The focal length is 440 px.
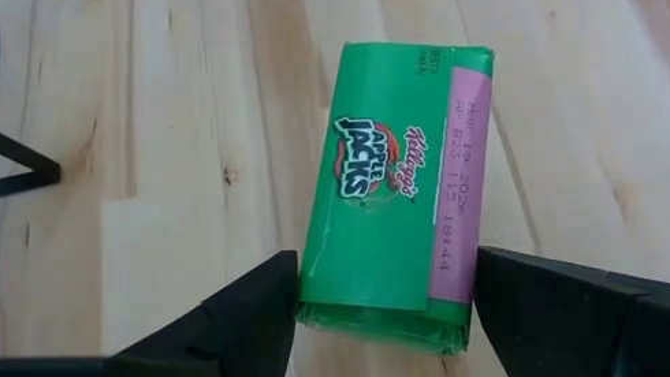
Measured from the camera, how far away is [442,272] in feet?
0.288

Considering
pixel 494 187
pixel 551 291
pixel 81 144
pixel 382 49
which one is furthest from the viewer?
pixel 81 144

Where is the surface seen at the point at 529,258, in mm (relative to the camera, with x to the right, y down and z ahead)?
(40, 14, 89)

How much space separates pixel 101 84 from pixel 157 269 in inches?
5.10

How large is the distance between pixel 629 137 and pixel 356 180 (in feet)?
0.639

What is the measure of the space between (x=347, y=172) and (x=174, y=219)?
0.174 meters

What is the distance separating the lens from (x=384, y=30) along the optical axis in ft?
0.865

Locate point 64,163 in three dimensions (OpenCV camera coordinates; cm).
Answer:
(-16.1, -1.5, 26.5)

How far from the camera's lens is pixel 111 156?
0.261 meters

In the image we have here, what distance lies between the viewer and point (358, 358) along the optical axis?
205 mm

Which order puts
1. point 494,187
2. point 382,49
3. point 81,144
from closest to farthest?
point 382,49 → point 494,187 → point 81,144

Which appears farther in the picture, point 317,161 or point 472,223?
point 317,161

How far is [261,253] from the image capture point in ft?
0.752

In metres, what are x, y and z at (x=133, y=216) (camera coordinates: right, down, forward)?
(-0.112, 0.016, 0.246)

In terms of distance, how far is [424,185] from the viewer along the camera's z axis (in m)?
0.092

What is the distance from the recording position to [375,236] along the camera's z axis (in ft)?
0.296

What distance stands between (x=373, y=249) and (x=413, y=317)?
0.051 ft

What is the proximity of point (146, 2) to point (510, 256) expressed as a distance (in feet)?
0.976

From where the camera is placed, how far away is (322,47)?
26.6cm

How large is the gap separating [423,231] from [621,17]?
0.235 m

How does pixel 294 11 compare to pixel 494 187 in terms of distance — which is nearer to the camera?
pixel 494 187

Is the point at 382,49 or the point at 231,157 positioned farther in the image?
the point at 231,157

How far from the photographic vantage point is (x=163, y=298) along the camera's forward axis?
0.228m
